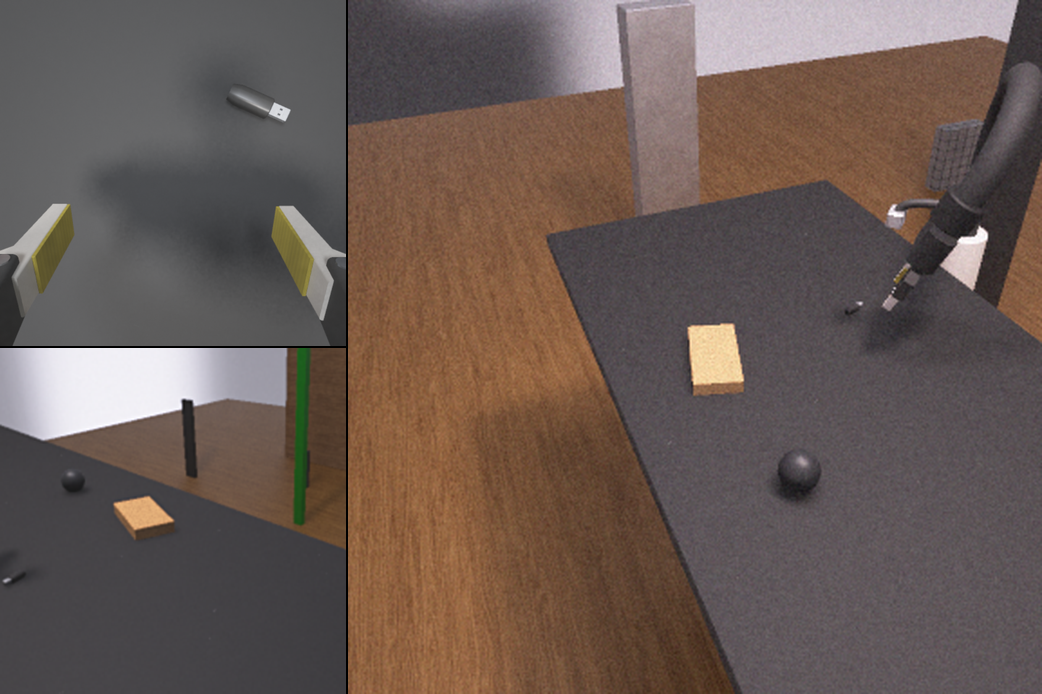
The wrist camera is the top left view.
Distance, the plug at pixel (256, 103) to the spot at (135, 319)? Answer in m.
~0.164 m.
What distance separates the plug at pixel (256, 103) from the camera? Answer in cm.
~19.1 cm.
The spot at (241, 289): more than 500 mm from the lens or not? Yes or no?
No.
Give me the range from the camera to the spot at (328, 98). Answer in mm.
~202 mm.
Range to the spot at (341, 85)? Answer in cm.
~20.2 cm.
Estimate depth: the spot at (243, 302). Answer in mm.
~200 mm.
